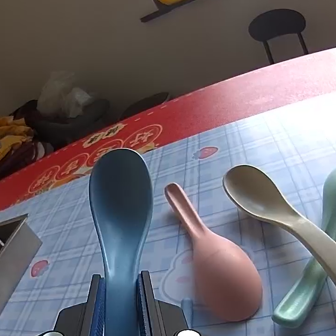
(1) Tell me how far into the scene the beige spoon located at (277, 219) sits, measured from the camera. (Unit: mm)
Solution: 177 millimeters
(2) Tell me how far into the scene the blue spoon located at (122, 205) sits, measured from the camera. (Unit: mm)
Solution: 149 millimeters
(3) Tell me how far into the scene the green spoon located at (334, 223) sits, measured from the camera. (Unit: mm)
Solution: 157 millimeters
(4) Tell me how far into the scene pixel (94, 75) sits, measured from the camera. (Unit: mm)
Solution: 1245 millimeters
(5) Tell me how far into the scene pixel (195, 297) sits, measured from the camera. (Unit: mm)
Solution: 169 millimeters
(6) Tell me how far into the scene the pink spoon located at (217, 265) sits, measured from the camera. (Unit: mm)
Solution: 160 millimeters
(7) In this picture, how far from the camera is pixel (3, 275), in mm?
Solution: 244 millimeters
